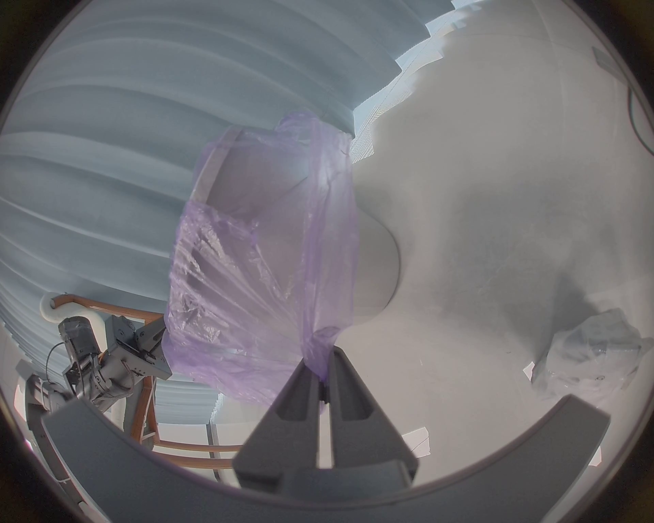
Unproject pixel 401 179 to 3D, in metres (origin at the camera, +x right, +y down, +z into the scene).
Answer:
(0.129, -0.142, 0.274)

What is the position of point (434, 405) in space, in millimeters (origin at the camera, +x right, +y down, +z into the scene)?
(124, 166, 147)

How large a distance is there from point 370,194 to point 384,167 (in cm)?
6.3

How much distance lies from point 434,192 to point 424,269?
0.367 ft

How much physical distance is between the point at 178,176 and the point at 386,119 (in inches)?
19.29

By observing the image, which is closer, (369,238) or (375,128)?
(369,238)

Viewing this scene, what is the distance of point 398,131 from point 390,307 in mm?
350

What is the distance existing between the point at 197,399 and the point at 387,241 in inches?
63.87

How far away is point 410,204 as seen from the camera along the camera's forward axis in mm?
250

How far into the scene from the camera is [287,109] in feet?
0.952

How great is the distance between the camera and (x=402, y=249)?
246mm

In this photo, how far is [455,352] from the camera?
0.152m

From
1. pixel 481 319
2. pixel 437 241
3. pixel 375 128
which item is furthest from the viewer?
pixel 375 128

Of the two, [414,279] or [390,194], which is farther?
[390,194]

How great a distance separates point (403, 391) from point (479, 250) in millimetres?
194

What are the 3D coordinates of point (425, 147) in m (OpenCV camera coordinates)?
(0.167, -0.193, 0.242)

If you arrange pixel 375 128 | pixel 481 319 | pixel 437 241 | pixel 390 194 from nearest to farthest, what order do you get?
pixel 481 319
pixel 437 241
pixel 390 194
pixel 375 128

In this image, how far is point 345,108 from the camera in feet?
1.164

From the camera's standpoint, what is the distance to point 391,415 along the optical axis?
0.598 feet

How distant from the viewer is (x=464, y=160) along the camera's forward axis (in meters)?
0.186

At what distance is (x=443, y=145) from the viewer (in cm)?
21.5

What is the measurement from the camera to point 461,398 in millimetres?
128
